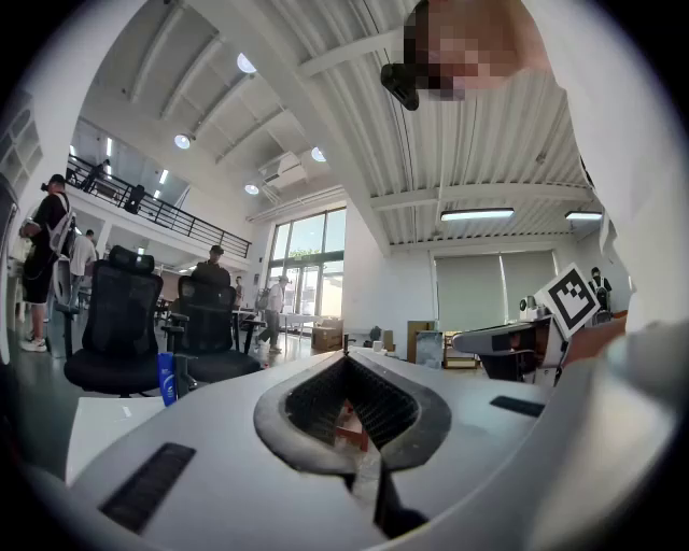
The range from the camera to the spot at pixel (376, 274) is four hundred forty-one centimetres.
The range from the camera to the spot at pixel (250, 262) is six hundred sixty-five centimetres.
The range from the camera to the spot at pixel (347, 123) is one hundred thirty-six centimetres.
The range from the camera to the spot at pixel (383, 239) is three hundred fifty-seven centimetres.
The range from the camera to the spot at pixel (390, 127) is one hundred thirty-eight centimetres.
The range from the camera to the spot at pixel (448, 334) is three hundred forty-two centimetres.
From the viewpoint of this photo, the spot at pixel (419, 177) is two hundred three centimetres away.
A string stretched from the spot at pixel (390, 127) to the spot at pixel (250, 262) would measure seven hundred thirteen centimetres.
